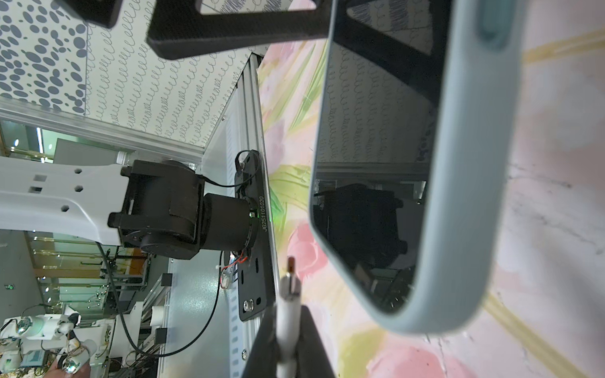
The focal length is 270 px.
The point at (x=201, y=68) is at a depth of 493 mm.
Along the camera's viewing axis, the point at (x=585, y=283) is 111 mm out.
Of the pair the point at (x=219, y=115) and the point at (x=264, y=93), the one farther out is the point at (x=219, y=115).
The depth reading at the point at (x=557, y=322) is 116 mm.
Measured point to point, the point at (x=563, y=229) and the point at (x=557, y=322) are 34 mm apart.
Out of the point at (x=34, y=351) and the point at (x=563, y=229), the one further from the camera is the point at (x=34, y=351).
